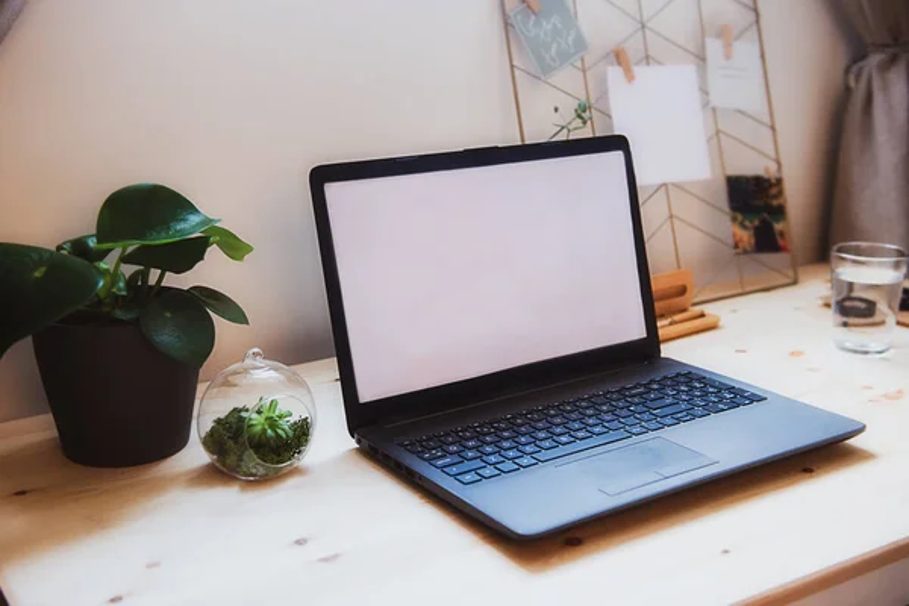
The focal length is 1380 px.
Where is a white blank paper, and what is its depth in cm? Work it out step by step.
Pixel: (661, 121)
Edge pixels: (638, 67), (685, 179)
Size in the image = √((685 − 638)² + (179 − 67)²) = 121 px
True size ≈ 14.0 cm
Distance = focal length × true size / size in the image = 1380 × 14.0 / 121 = 159.7 cm
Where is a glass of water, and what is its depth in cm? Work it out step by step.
Pixel: (865, 294)
Edge pixels: (862, 352), (870, 243)
Size in the image = √((870 − 862)² + (352 − 243)²) = 109 px
True size ≈ 11.2 cm
Distance = focal length × true size / size in the image = 1380 × 11.2 / 109 = 141.8 cm
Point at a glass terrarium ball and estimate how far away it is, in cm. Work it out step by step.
Pixel: (256, 418)
Edge pixels: (243, 479), (270, 361)
Size in the image = √((270 − 243)² + (479 − 361)²) = 121 px
True size ≈ 10.3 cm
Distance = focal length × true size / size in the image = 1380 × 10.3 / 121 = 117.5 cm
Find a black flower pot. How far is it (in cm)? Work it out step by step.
Pixel: (114, 394)
Edge pixels: (34, 335), (184, 446)
Size in the image = √((184 − 34)² + (446 − 335)²) = 187 px
True size ≈ 15.9 cm
Distance = focal length × true size / size in the image = 1380 × 15.9 / 187 = 117.3 cm
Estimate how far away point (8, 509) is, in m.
1.14
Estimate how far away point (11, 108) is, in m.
1.27
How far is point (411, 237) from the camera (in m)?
1.26
